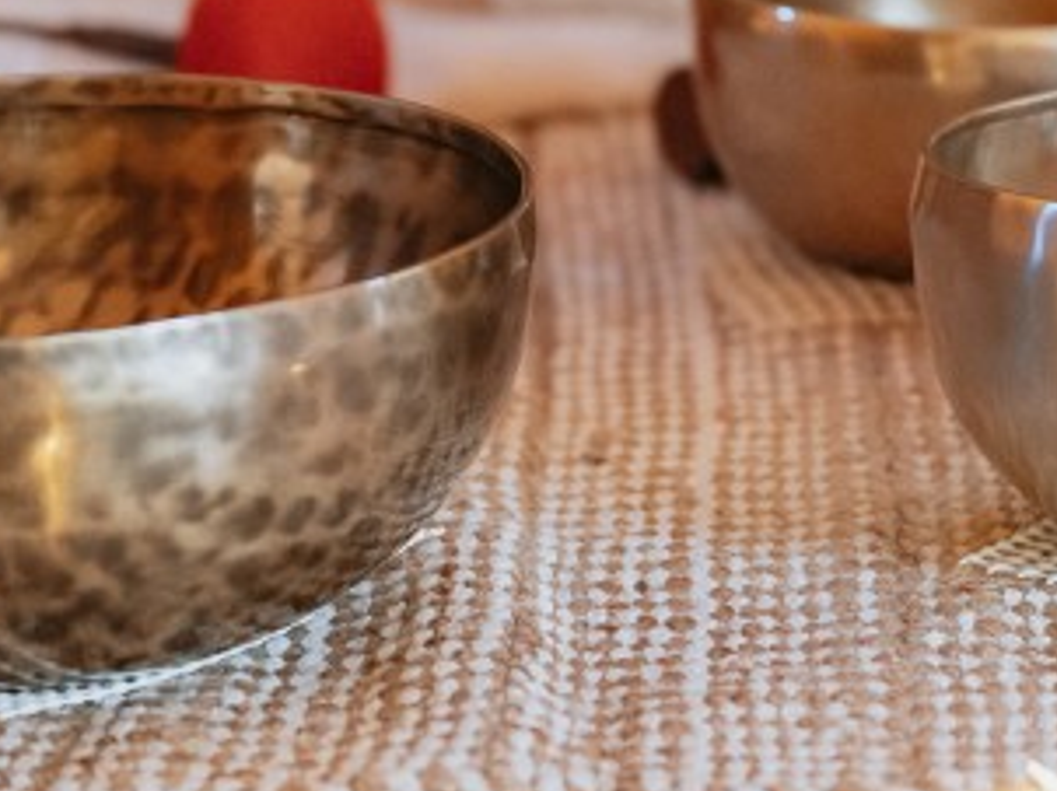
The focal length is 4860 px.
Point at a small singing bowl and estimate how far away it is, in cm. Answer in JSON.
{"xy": [953, 40], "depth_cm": 121.2}
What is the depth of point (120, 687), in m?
1.01
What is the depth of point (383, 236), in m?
1.11
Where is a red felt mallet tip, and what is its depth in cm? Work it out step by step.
Position in the image: (288, 22)
Endpoints: (190, 15), (383, 33)
Size in pixels = √((383 − 190)² + (33 − 15)²) = 194 px
True size ≈ 5.3 cm
Distance from the camera = focal length × true size ÷ size in pixels = 4860 × 5.3 ÷ 194 = 132.8 cm
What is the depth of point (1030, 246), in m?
1.02
